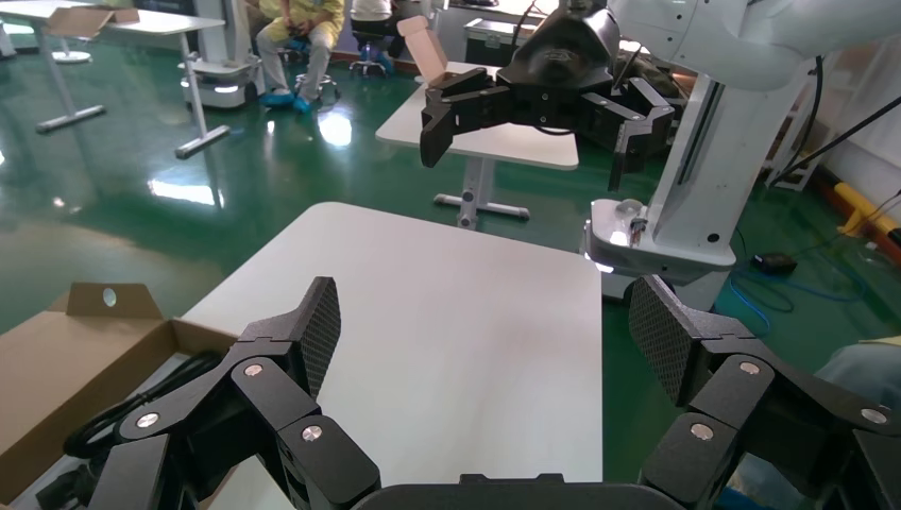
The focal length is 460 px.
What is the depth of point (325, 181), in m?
2.825
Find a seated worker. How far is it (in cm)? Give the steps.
Location: (295, 23)
Edges: (259, 52), (329, 56)
Span in the image = sqrt((329 - 259)**2 + (56 - 52)**2) = 70 px
Real span ~ 56.2 cm
Depth = focal length * real span / span in the image = 460 * 56.2 / 70 = 369.3 cm
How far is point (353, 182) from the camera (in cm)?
283.5
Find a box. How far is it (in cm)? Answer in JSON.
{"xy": [73, 21], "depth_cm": 269.9}
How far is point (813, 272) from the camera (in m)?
2.553
